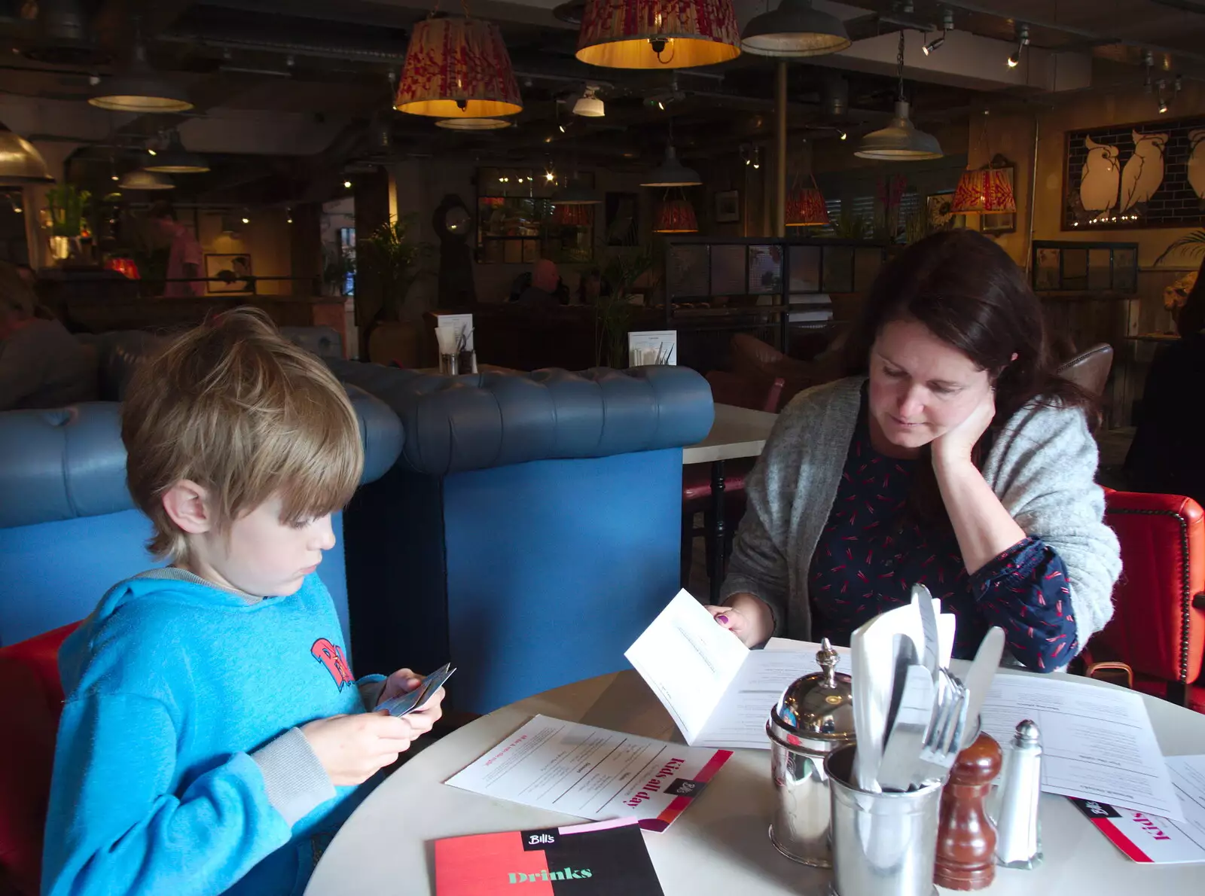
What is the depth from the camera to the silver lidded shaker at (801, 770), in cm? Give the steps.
Opposite edges: (825, 638), (824, 867)
True span across the view ≈ 20.7 cm
Span in the image = sqrt((825 - 824)^2 + (867 - 638)^2) = 229 px
Focal length ≈ 960 px
Depth = focal length * true span / span in the image = 960 * 20.7 / 229 = 86.8 cm
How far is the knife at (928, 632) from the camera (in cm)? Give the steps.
Opposite edges: (919, 584), (934, 681)
True span across the view ≈ 7.5 cm
Span in the image = sqrt((934 - 919)^2 + (681 - 584)^2) = 98 px
Depth = focal length * true span / span in the image = 960 * 7.5 / 98 = 73.5 cm
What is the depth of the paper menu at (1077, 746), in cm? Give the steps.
Opposite edges: (982, 718), (1165, 758)
True span across the view ≈ 21.1 cm
Span in the image = sqrt((1165 - 982)^2 + (758 - 718)^2) = 187 px
Depth = focal length * true span / span in the image = 960 * 21.1 / 187 = 108.3 cm
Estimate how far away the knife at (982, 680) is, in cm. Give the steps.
Opposite edges: (1000, 627), (961, 748)
True span across the view ≈ 9.5 cm
Span in the image = sqrt((1000 - 961)^2 + (748 - 627)^2) = 127 px
Depth = focal length * true span / span in the image = 960 * 9.5 / 127 = 71.8 cm
